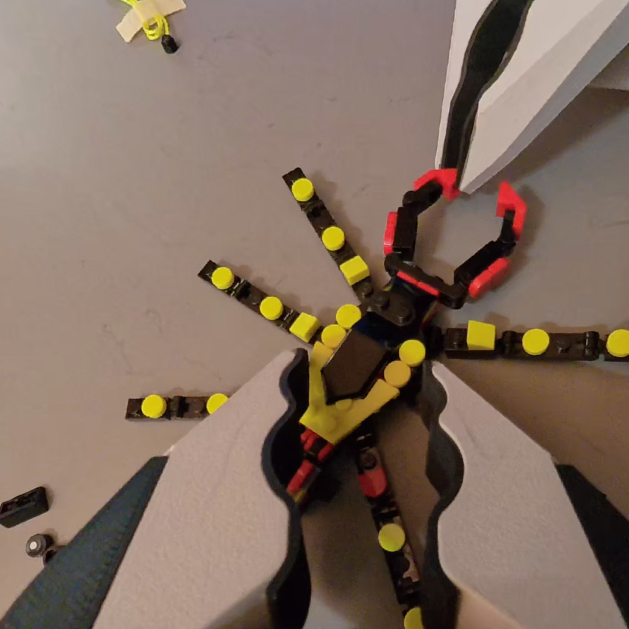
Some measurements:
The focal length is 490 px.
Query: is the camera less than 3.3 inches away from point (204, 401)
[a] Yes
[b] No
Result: b
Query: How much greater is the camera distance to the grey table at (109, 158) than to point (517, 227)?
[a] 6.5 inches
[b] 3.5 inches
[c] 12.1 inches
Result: b
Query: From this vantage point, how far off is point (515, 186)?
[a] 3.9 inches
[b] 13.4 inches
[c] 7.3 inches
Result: c
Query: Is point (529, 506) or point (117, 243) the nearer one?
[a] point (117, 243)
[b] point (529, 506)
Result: b
